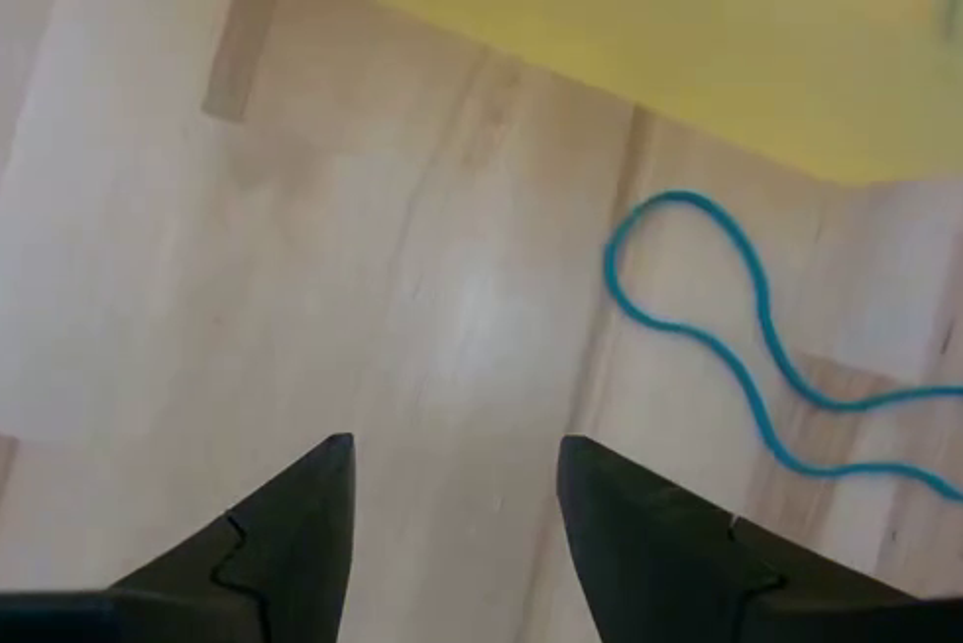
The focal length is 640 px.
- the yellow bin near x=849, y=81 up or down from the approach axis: Up
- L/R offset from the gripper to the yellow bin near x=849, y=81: Right: 12.0 centimeters
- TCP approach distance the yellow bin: 10.3 centimeters
